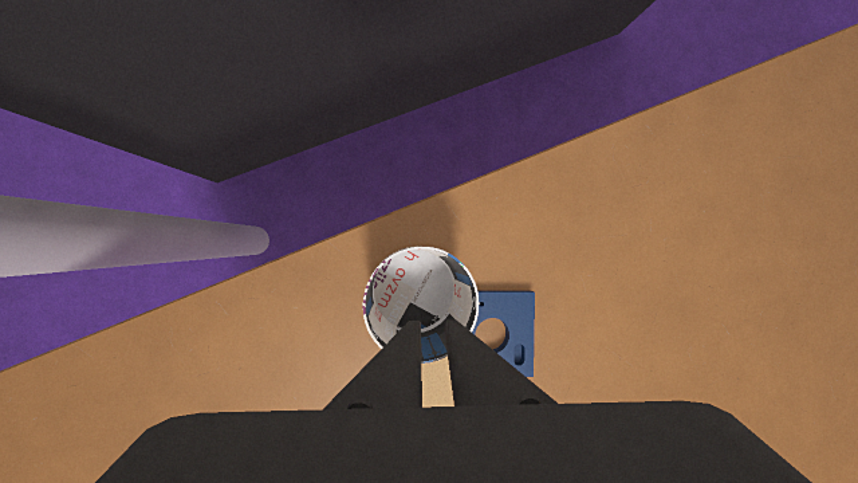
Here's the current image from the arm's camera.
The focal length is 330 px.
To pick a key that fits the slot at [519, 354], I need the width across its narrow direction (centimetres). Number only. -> 1.2
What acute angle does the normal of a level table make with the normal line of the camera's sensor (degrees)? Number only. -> 7
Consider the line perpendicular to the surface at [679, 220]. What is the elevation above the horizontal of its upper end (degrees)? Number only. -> 90
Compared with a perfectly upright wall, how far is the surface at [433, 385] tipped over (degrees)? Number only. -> 90
